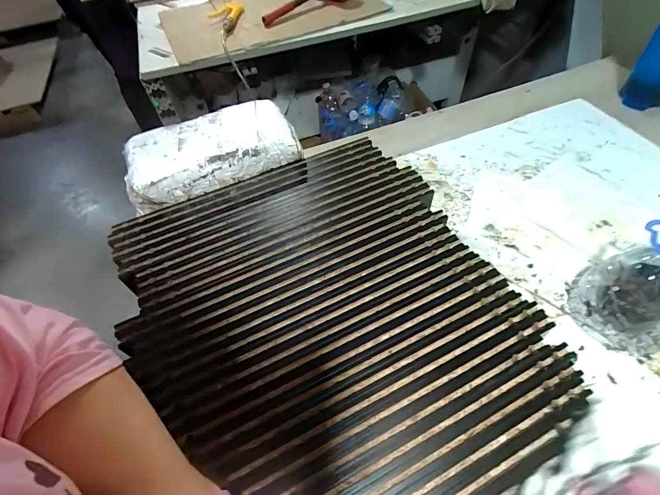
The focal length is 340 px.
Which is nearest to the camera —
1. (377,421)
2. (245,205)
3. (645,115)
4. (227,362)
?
(377,421)

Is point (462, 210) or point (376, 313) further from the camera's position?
point (462, 210)

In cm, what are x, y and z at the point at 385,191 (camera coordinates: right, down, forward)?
(7.8, -7.8, 47.8)

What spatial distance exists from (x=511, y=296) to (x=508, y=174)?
0.871ft

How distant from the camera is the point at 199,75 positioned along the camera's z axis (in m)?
1.505

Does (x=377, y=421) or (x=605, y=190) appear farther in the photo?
(x=605, y=190)

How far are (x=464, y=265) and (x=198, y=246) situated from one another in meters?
0.326

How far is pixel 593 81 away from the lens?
0.707m

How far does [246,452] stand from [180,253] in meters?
0.248

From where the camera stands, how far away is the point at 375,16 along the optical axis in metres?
1.048

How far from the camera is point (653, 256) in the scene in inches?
13.38

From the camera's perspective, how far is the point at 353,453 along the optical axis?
0.294 m

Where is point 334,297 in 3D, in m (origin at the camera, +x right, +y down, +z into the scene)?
(0.004, 0.055, 0.379)

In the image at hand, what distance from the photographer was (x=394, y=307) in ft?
1.205

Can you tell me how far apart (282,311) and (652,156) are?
64.2 cm

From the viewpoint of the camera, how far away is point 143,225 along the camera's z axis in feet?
1.524

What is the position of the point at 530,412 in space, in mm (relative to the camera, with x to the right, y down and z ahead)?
(177, 145, 304)

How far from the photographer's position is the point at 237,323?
1.208ft

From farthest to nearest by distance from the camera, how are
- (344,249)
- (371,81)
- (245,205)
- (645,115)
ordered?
(371,81) → (645,115) → (245,205) → (344,249)

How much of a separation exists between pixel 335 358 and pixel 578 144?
1.829ft

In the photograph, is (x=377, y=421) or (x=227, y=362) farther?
(x=227, y=362)

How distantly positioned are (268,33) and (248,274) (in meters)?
1.031

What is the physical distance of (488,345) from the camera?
340 millimetres
